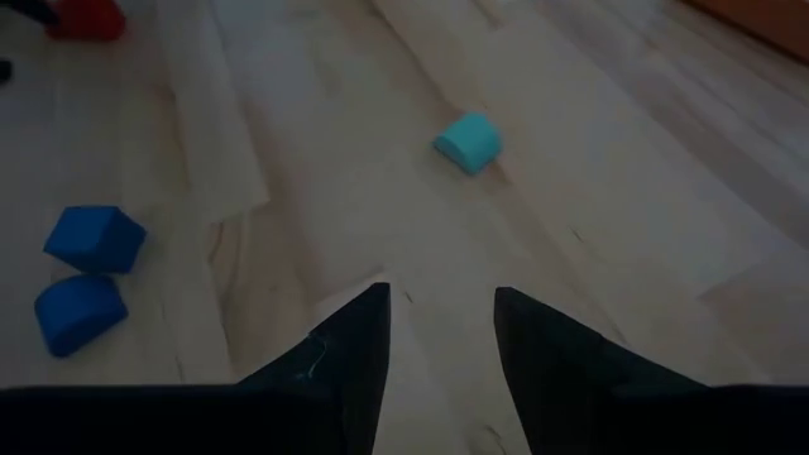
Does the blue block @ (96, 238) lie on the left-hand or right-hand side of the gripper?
left
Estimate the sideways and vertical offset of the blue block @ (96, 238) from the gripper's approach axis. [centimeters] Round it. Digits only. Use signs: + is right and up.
(-18, -3)
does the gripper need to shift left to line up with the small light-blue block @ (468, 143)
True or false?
False
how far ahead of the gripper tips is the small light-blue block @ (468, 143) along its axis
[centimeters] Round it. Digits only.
16
